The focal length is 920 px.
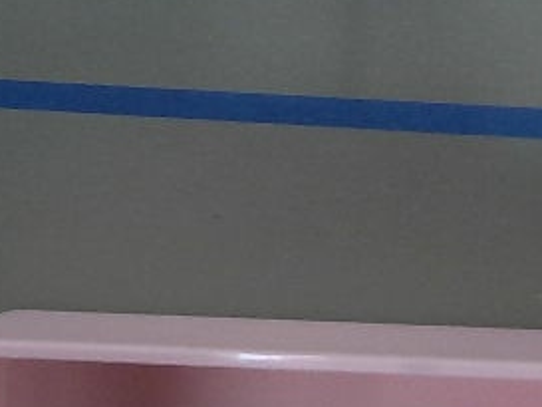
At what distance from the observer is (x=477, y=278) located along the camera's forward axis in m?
0.33

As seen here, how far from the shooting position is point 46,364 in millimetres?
319

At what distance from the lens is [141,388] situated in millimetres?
321

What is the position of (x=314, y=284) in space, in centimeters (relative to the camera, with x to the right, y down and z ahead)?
(1.5, 2.8, 32.6)

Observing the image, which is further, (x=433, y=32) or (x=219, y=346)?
(x=433, y=32)

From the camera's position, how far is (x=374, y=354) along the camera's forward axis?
0.23 metres

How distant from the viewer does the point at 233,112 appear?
12.67 inches

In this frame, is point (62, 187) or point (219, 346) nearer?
point (219, 346)

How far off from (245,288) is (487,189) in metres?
0.09

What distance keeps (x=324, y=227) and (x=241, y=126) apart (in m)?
0.05

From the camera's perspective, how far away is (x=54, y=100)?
31.8 cm

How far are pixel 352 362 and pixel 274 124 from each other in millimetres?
121

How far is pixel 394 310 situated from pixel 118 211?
0.335 feet

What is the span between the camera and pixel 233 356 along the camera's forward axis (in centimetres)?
22.0

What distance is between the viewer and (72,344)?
0.22m

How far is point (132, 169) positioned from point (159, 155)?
0.01 metres

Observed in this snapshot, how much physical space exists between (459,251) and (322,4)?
97 millimetres

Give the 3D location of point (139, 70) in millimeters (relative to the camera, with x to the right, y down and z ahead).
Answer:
(-46, -47, 319)

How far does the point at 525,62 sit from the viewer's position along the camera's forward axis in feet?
1.07

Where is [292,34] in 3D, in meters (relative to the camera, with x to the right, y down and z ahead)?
(0.007, -0.058, 0.322)
